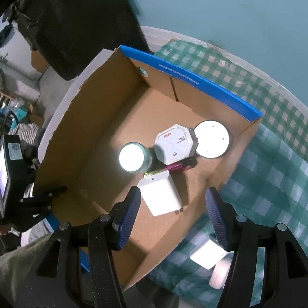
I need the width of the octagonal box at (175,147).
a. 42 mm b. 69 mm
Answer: b
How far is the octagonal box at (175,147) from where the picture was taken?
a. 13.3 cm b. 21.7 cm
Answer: b
